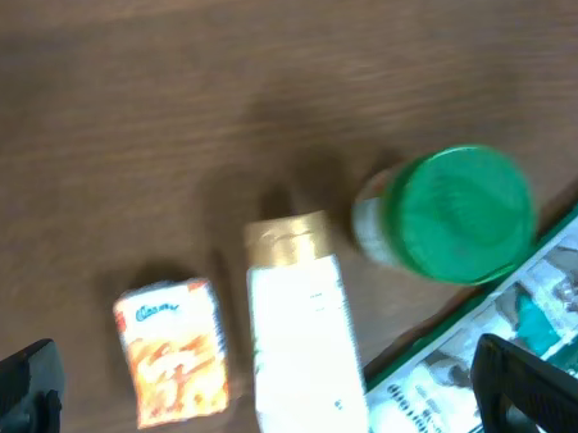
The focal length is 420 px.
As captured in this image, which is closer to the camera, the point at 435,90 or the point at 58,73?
the point at 58,73

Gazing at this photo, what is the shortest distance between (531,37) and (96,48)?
29.8cm

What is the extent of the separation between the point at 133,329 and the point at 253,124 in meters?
0.14

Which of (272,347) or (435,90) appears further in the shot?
(435,90)

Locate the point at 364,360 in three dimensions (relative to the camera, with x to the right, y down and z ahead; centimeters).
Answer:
(4.9, 9.4, 27.5)

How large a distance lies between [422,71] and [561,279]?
16.5 centimetres

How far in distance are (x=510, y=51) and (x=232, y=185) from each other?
217mm

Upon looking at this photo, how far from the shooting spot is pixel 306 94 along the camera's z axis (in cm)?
27.6

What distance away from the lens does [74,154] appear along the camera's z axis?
255 millimetres

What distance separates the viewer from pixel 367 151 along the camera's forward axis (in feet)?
0.92

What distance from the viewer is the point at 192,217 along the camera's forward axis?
26.3 cm

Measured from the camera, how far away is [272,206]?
27.0 cm

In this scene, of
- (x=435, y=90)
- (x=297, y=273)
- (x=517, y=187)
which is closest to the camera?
(x=517, y=187)

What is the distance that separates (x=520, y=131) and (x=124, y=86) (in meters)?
0.27

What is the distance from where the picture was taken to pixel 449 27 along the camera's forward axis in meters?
0.29

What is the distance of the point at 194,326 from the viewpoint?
238 millimetres

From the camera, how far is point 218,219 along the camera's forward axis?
0.870 ft

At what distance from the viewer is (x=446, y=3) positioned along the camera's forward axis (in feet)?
0.96

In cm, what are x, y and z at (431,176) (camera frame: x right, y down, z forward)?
(6.6, -1.9, 19.6)

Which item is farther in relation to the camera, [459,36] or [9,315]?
[459,36]

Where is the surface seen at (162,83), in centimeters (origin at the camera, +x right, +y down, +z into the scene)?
(-8.2, -8.5, 26.3)

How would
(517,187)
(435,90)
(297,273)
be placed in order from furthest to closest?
(435,90) > (297,273) > (517,187)

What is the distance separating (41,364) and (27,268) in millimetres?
198
